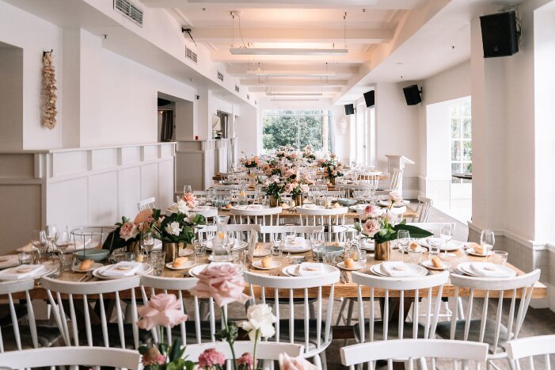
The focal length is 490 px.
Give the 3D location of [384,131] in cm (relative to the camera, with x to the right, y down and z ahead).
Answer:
(263, -131, 1198)

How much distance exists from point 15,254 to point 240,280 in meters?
2.87

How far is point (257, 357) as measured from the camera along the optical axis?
141 cm

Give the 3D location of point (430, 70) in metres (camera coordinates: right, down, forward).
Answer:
(3.15, -2.35, 10.02)

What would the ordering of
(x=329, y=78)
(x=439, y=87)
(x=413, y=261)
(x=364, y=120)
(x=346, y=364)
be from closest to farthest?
(x=346, y=364), (x=413, y=261), (x=439, y=87), (x=329, y=78), (x=364, y=120)

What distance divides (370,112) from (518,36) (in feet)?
34.6

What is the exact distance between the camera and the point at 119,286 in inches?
88.7

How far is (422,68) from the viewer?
9624 mm

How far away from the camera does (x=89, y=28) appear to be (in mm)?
5633

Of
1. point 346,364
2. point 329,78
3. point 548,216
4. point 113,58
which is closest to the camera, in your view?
point 346,364

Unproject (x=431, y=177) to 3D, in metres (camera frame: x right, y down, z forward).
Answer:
(3.58, -0.17, 11.35)

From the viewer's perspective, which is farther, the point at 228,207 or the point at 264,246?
the point at 228,207

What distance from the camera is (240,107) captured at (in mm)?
19322

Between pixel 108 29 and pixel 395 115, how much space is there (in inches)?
312

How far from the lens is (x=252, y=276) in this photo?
2.32m

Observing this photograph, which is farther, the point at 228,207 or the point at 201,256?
the point at 228,207

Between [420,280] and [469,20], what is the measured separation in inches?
169

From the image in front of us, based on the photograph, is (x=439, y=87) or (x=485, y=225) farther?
(x=439, y=87)

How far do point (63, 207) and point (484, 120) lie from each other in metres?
4.36

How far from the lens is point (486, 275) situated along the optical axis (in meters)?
2.62

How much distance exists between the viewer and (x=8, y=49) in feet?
16.2

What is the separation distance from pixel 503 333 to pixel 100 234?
8.41ft

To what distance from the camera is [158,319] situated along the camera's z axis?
95 centimetres
